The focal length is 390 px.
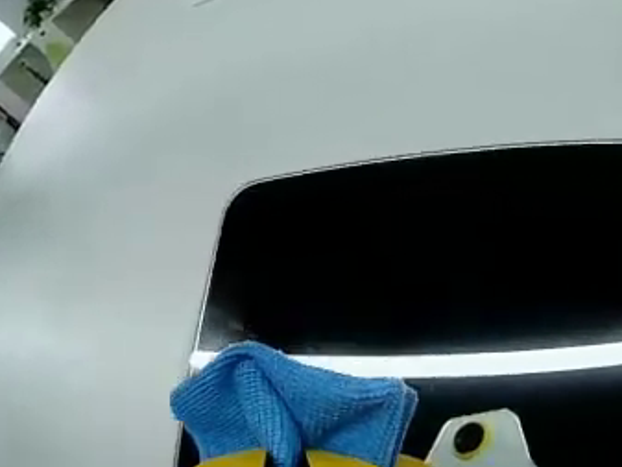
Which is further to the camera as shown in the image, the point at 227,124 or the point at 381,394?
the point at 227,124

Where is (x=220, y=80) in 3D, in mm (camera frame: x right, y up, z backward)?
(-71, 129, -300)

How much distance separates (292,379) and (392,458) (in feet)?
0.135

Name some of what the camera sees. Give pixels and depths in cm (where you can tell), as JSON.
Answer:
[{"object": "dark rectangular mirror", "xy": [466, 244]}, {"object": "blue cleaning cloth", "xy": [290, 403], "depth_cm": 11.1}]

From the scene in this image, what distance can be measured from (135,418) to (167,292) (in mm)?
72

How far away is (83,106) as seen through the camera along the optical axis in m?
0.438

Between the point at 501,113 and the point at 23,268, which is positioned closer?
the point at 501,113

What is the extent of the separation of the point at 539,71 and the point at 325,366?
0.649 feet

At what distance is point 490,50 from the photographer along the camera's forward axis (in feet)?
0.668

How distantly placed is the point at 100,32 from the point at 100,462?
834 mm

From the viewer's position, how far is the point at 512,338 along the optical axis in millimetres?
121

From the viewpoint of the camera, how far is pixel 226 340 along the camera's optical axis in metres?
0.167

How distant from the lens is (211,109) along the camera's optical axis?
28.0 centimetres

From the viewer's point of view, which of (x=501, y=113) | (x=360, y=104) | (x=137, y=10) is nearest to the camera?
(x=501, y=113)

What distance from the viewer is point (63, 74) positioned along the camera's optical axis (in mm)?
629

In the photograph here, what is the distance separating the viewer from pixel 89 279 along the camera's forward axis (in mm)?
242

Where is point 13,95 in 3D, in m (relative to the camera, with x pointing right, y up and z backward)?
(-3.395, 1.786, -3.380)

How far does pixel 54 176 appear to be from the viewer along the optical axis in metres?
0.365
